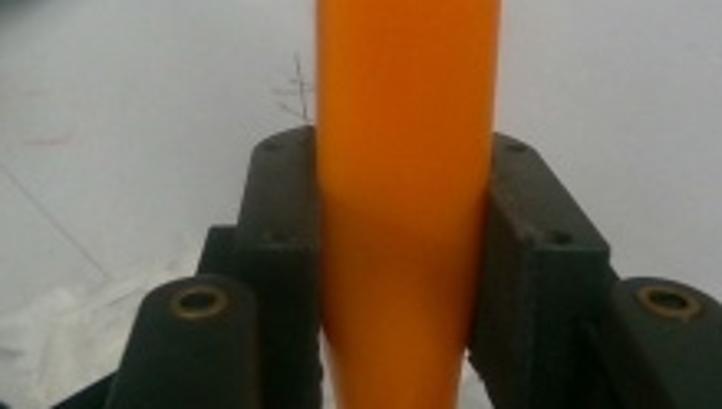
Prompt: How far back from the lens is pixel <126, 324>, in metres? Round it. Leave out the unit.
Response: 0.23

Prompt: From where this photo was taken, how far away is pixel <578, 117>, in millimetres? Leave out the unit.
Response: 235

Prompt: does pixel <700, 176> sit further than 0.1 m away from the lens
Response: Yes.

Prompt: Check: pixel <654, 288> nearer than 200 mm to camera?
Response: Yes.

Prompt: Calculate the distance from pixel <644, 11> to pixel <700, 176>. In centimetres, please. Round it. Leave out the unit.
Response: 6

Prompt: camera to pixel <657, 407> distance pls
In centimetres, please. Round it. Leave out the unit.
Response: 6

